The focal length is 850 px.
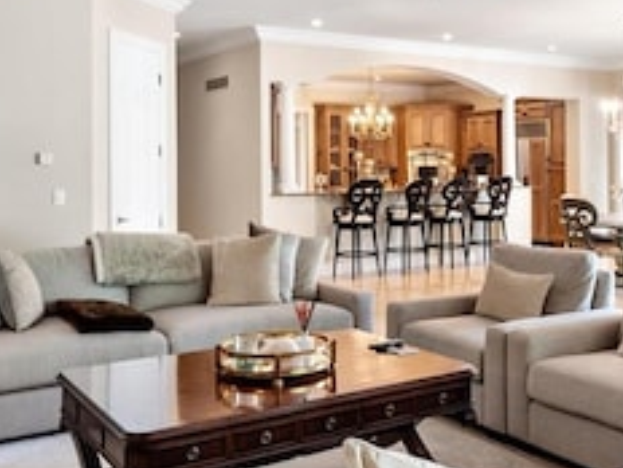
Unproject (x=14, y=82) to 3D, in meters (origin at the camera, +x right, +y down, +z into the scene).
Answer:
(-2.05, -1.09, 6.22)

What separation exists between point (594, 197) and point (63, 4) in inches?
313

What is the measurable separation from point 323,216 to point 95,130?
3872mm

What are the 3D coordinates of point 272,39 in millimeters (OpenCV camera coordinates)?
(-395, -2109, 9122)

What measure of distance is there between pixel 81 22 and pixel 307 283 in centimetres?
268

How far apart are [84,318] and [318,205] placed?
5.65m

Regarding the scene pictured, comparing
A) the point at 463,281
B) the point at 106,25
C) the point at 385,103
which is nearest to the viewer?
the point at 106,25

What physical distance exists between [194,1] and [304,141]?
5.68m

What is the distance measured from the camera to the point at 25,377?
421 cm

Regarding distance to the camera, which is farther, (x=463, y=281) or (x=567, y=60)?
(x=567, y=60)

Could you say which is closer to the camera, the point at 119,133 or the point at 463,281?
the point at 119,133

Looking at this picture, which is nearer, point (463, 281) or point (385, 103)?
point (463, 281)

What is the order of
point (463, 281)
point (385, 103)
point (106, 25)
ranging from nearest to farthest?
1. point (106, 25)
2. point (463, 281)
3. point (385, 103)

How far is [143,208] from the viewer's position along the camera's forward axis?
737cm

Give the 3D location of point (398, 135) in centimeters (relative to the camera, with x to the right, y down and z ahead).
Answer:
(151, -169, 1432)

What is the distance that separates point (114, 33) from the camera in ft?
21.9

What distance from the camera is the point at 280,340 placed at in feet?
11.1

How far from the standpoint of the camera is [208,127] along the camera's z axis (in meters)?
10.6

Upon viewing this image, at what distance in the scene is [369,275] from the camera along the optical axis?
10.0 metres

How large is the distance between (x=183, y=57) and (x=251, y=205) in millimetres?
2667

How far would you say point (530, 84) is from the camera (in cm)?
1093

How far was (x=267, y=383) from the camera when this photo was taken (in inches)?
125

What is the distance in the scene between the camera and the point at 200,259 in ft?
17.5
